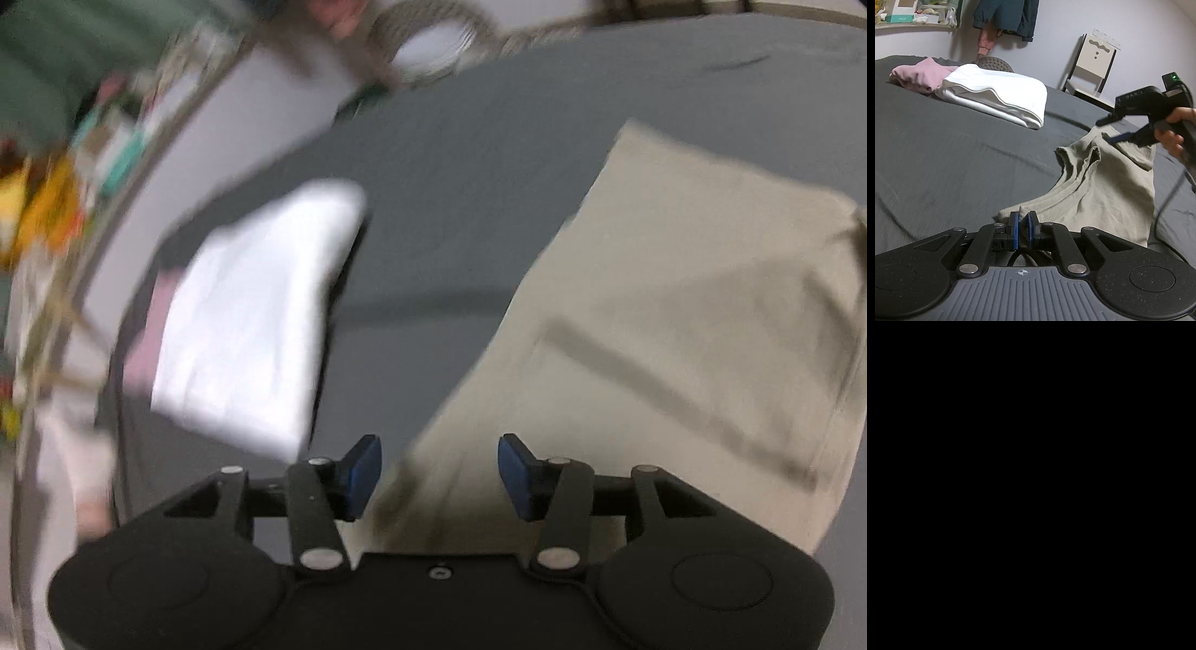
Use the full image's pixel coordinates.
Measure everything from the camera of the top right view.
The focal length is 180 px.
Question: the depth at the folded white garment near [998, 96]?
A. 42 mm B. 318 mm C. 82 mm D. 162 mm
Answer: B

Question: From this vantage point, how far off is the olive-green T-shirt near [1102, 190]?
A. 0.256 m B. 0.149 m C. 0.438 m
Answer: A

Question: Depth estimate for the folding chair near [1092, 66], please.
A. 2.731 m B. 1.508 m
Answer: B

